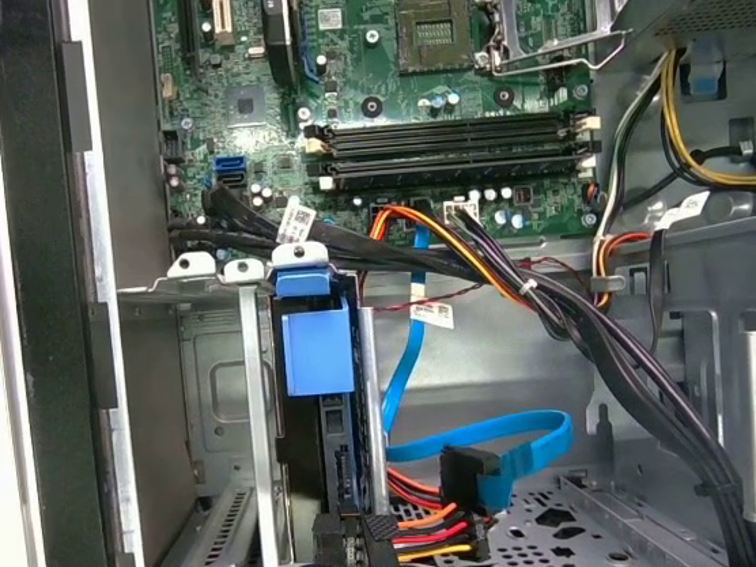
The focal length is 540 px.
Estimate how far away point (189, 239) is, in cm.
26.8
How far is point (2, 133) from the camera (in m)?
0.151
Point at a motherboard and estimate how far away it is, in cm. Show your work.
Pixel: (350, 108)
Edge pixels: (161, 118), (593, 118)
Size in the image = 593 - 161 = 432 px
True size ~ 23.8 cm
Depth = focal length * true size / size in the image = 540 * 23.8 / 432 = 29.8 cm
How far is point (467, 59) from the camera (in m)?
0.302
